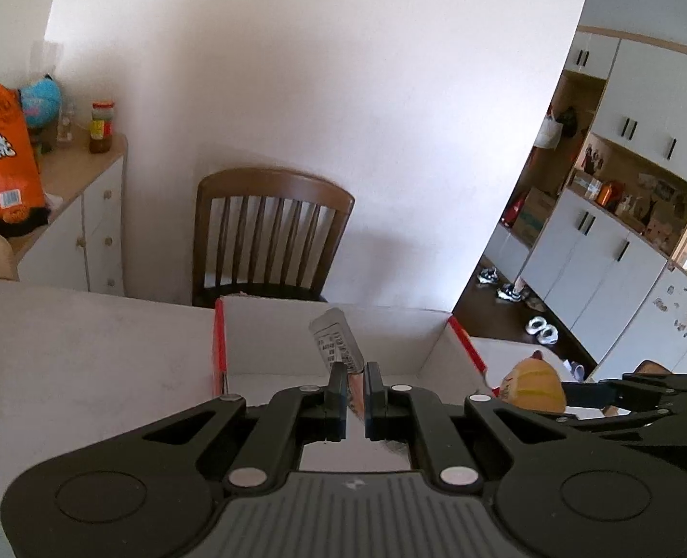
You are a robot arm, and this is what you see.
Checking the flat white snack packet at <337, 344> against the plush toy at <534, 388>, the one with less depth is the flat white snack packet.
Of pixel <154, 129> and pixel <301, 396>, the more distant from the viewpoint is pixel <154, 129>.
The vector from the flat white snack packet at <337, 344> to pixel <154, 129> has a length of 0.987 m.
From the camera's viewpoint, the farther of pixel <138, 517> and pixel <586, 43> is pixel <586, 43>.
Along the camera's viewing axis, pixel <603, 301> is 1.903 m out.
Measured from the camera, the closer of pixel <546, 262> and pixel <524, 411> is pixel <524, 411>.
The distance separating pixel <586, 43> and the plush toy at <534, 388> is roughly 3.138 m.
